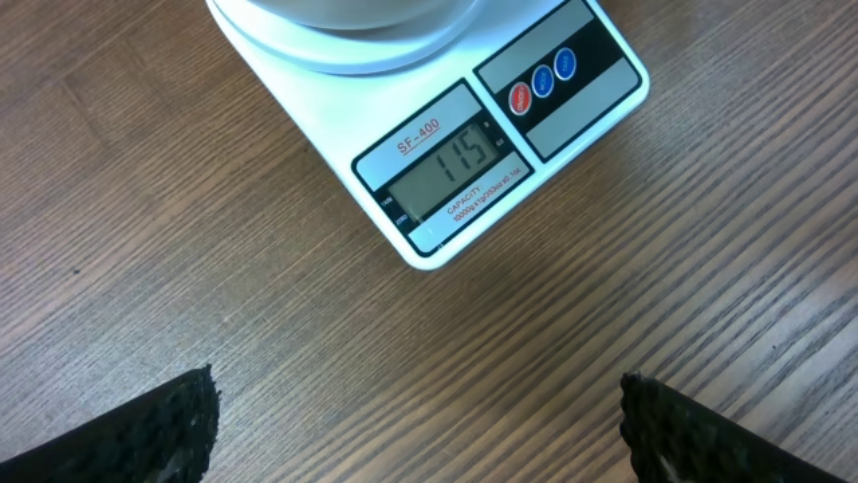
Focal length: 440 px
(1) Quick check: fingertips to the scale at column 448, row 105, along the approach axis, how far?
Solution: 13.7 centimeters
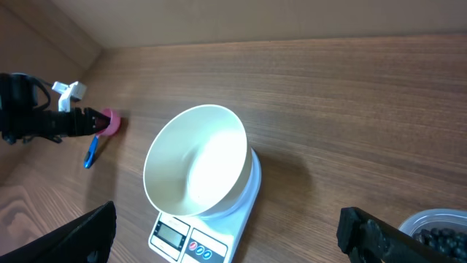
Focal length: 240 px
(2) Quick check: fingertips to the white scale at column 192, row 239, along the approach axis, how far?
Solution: 18.4 centimeters
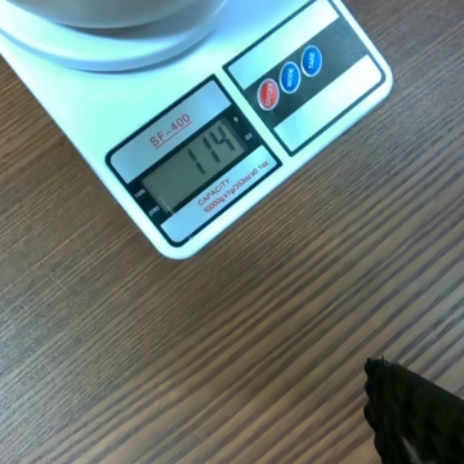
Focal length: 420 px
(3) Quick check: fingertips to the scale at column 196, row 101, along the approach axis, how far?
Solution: 13.6 centimeters
